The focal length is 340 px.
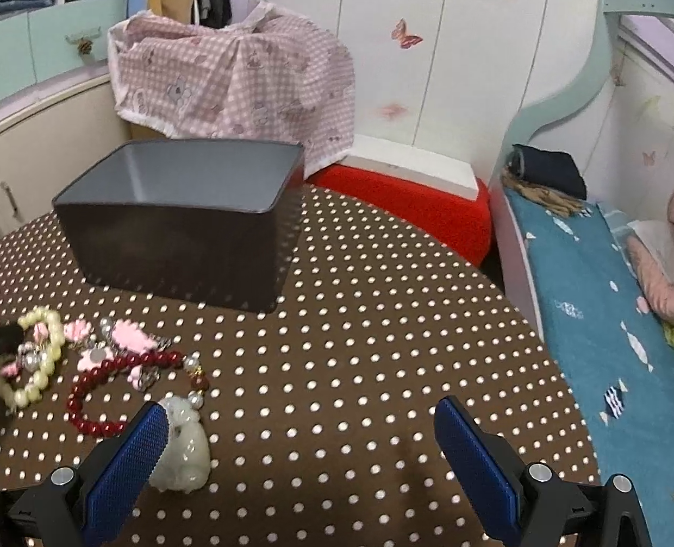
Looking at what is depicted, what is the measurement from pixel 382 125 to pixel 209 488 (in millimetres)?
1507

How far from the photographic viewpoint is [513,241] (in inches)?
38.25

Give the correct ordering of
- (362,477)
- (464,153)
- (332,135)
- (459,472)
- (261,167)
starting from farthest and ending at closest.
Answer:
(464,153)
(332,135)
(261,167)
(362,477)
(459,472)

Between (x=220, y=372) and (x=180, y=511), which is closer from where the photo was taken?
(x=180, y=511)

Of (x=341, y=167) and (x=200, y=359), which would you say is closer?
(x=200, y=359)

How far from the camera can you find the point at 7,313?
0.155m

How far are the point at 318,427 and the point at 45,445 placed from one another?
0.469 feet

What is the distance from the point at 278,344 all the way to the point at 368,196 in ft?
3.689

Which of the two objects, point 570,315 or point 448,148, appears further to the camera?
point 448,148

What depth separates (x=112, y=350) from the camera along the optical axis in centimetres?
15.1

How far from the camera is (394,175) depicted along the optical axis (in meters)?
1.205

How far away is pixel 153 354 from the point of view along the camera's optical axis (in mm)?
150

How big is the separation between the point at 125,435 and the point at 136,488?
1.6 cm

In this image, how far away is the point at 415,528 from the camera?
11.1 cm

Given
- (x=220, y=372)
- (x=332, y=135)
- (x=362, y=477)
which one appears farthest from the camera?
(x=332, y=135)

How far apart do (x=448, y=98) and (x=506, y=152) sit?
0.329 metres

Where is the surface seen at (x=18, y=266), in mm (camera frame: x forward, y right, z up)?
(192, -269, 17)

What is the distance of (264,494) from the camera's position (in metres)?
0.115

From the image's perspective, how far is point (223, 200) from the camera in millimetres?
149

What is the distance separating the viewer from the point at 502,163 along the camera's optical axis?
127.6 cm

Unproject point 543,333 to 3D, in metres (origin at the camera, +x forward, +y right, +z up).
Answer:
(0.649, 0.470, -0.119)

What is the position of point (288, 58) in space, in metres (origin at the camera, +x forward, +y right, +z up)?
(0.803, -0.113, 0.612)

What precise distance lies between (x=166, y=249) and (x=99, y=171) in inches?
3.50
